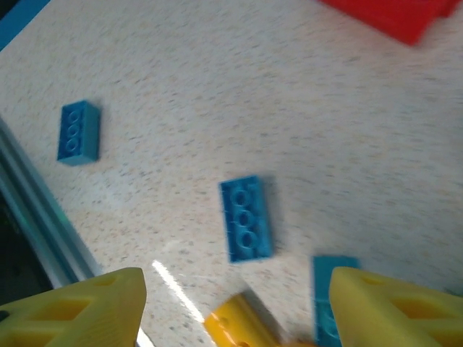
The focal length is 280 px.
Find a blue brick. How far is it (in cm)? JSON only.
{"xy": [246, 217], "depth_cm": 21.8}
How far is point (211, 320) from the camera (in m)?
0.194
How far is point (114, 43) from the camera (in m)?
0.337
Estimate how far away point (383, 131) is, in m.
0.226
